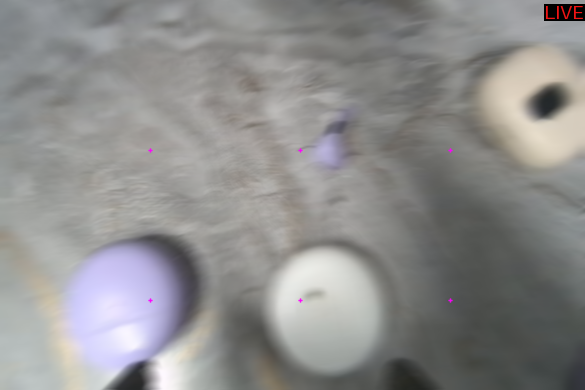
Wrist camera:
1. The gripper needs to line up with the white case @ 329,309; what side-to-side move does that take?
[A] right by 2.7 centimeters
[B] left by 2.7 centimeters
A
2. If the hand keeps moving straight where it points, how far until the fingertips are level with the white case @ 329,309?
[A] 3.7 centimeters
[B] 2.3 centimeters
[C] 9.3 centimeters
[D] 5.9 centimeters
A
